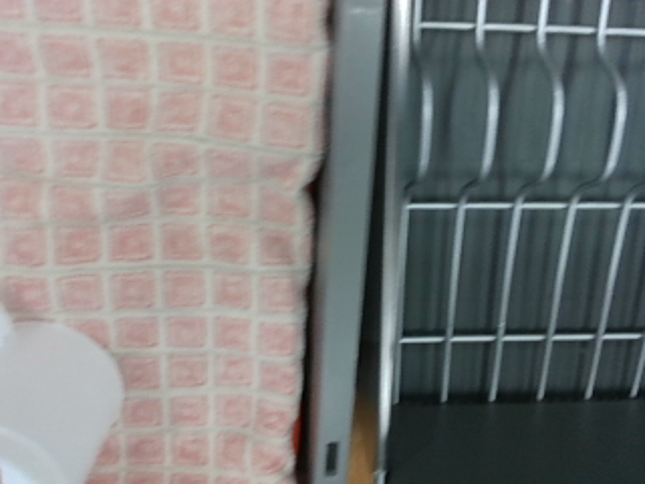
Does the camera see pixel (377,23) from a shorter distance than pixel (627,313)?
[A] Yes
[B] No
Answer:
[A] Yes
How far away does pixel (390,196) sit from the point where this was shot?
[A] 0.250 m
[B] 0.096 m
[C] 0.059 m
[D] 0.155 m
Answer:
[A] 0.250 m
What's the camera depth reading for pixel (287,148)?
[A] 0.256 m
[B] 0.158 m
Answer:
[A] 0.256 m
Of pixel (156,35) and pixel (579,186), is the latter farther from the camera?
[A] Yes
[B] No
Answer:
[A] Yes
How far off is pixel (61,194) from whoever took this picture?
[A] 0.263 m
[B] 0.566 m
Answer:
[A] 0.263 m
